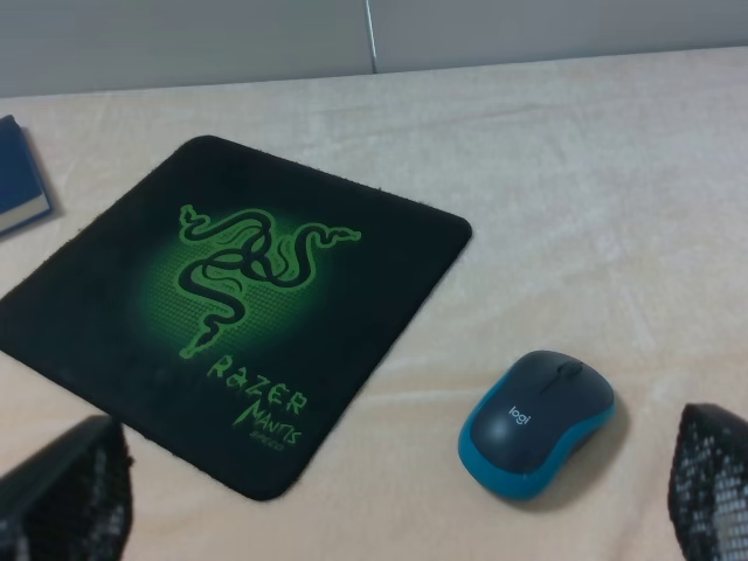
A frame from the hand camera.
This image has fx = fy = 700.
- How far left or right should I steer the arm to line up with the teal mouse in millimetres? Answer in a sentence.
- I'd say 83 millimeters to the right.
- From the fingertips, how far forward (along the gripper axis) is the teal mouse in millimetres? Tell me briefly.
- The teal mouse: 211 millimeters.
